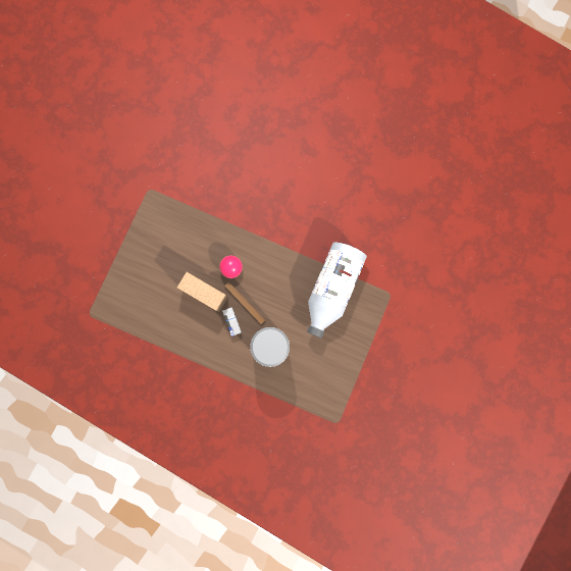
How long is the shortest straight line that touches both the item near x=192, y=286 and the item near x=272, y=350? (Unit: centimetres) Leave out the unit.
8
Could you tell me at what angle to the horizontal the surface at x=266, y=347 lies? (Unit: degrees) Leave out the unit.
0
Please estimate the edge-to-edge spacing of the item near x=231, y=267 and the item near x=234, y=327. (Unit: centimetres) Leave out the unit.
6
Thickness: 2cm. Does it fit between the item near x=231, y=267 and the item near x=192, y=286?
yes
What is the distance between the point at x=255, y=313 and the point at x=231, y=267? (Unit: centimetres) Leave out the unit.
10
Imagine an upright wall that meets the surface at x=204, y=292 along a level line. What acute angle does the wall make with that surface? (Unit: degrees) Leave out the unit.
90
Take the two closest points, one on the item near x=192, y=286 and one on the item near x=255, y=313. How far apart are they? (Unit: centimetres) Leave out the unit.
1
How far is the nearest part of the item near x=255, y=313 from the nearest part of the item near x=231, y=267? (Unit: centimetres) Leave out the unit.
1
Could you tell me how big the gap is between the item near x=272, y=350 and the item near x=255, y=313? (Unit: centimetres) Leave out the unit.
1
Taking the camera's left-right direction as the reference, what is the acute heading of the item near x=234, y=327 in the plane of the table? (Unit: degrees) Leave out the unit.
69
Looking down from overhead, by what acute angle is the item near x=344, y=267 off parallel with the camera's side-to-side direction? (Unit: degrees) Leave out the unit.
67
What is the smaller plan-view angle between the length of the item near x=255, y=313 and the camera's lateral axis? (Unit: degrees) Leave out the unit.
46
